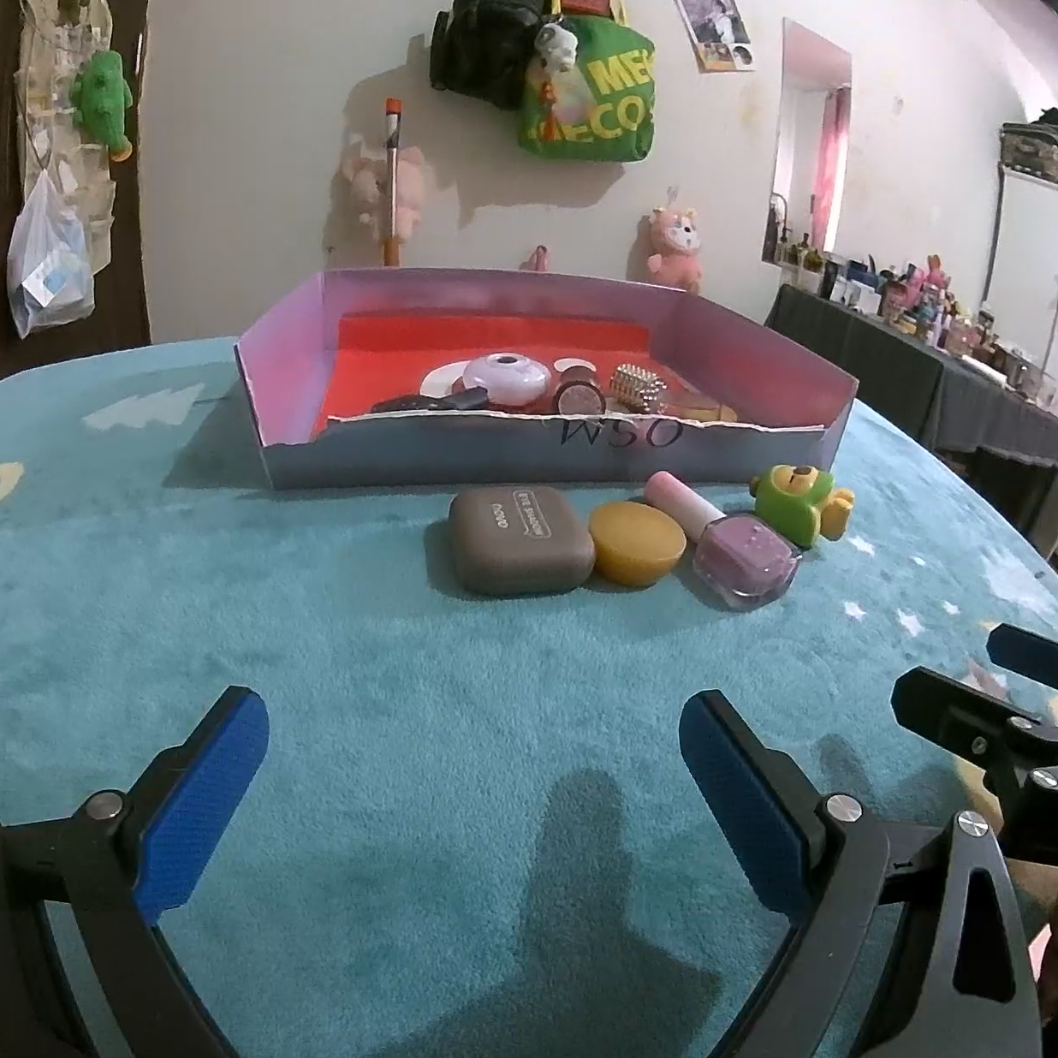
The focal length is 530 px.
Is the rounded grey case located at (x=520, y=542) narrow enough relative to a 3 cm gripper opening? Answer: no
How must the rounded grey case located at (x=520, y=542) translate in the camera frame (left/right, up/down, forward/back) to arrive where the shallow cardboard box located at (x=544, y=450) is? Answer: 1.5 cm right; 4.0 cm up; 4.7 cm forward
